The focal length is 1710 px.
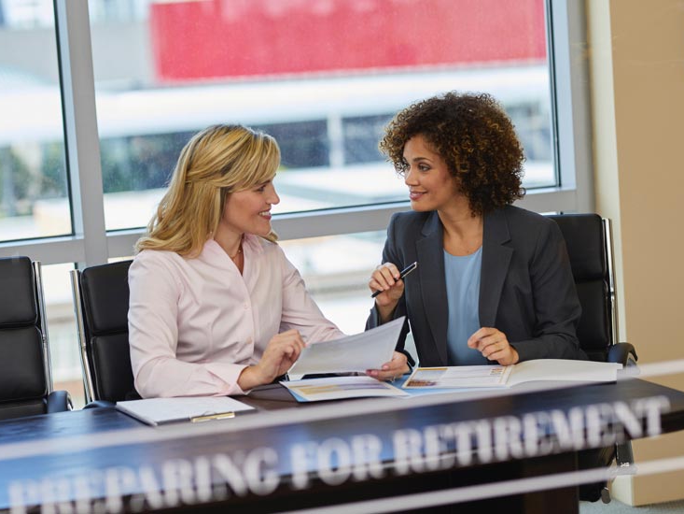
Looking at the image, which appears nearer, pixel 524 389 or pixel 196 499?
pixel 196 499

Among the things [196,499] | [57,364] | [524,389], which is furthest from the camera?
[57,364]

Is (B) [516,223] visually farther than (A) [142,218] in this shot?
No

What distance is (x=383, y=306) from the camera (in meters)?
4.55

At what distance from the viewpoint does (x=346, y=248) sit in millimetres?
6055

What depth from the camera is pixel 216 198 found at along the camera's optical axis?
4398mm

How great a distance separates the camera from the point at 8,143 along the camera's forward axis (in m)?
5.34

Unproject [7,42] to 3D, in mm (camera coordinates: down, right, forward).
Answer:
(-659, -1028, 5275)

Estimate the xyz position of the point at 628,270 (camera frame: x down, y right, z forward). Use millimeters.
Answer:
(49, 1035, 6191)

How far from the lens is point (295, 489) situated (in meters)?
2.76

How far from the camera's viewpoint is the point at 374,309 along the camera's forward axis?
15.1 feet

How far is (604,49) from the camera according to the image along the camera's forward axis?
20.2 ft

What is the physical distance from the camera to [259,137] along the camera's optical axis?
4.48m

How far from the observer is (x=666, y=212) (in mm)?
6205

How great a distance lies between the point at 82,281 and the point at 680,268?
101 inches

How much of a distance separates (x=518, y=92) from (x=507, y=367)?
2694mm

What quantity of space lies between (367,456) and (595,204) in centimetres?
370

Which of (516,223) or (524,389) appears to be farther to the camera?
(516,223)

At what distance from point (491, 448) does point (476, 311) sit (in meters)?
1.58

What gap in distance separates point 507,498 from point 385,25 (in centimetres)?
295

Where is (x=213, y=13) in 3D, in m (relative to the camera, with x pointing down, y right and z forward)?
(-0.80, -0.42, 5.62)

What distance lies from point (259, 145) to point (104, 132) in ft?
3.84

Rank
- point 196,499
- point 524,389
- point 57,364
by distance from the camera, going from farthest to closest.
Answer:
point 57,364, point 524,389, point 196,499
